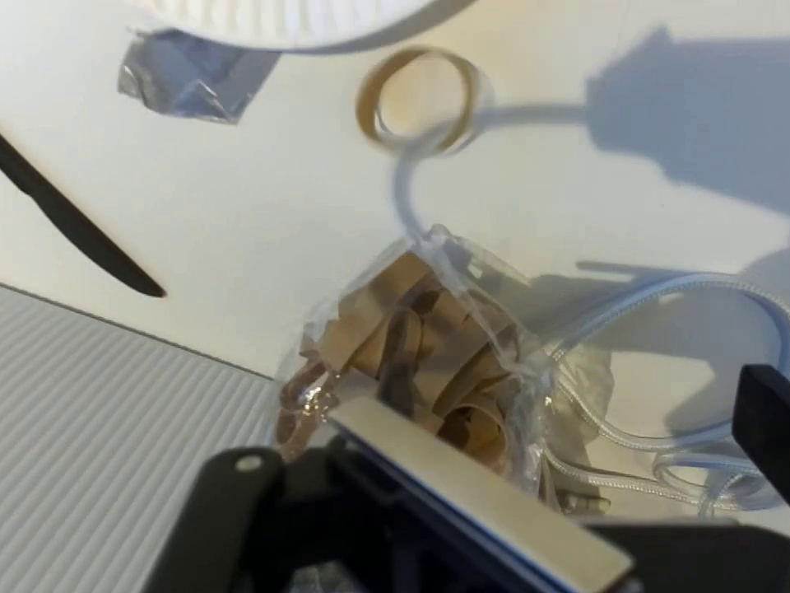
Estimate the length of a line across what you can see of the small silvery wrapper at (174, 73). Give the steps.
True size ≈ 5.7 cm
Endpoints: (121, 62), (257, 91)
Size in pixels = √((257 − 121)² + (91 − 62)²) = 139 px
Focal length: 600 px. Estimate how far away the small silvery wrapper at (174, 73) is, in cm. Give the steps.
Distance = focal length × true size ÷ size in pixels = 600 × 5.7 ÷ 139 = 24.6 cm
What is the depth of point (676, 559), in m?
0.086
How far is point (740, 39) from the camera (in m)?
0.202
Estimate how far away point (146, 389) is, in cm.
31.4
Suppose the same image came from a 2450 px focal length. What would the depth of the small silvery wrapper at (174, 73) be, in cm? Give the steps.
Distance = focal length × true size ÷ size in pixels = 2450 × 5.7 ÷ 139 = 100.5 cm
